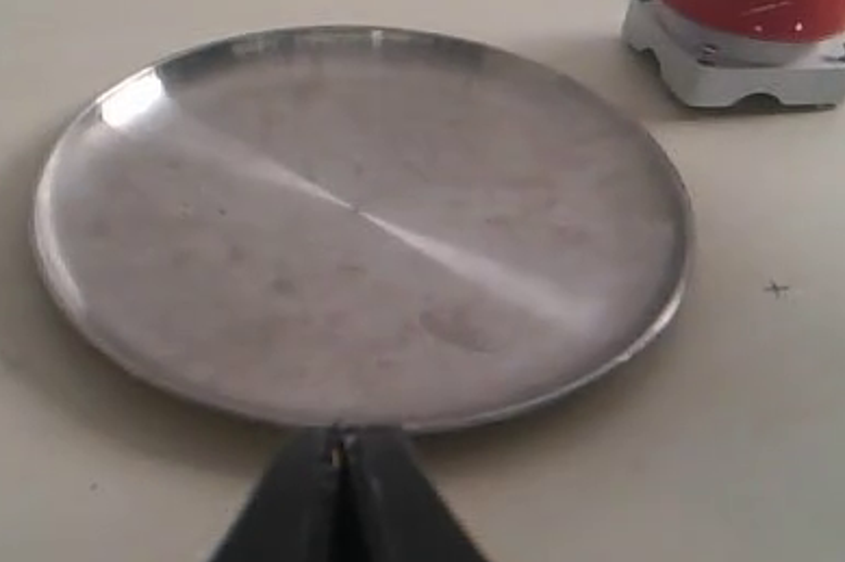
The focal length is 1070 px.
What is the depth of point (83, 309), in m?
0.385
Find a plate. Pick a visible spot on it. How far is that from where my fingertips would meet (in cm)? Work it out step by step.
Where the fingertips would meet: pixel (343, 505), depth ≈ 12.0 cm
Plate: pixel (305, 226), depth ≈ 43.3 cm
Ahead = object depth − fingertip depth = 43.3 − 12.0 = 31.3 cm
Right of the fingertips ≈ -1.1 cm
Down from the fingertips ≈ -2.9 cm
Total distance = √(ahead² + right² + down²) = √(31.3² + (-1.1)² + (-2.9)²) = 31.5 cm
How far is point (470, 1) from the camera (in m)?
0.599
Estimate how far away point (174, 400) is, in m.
0.360
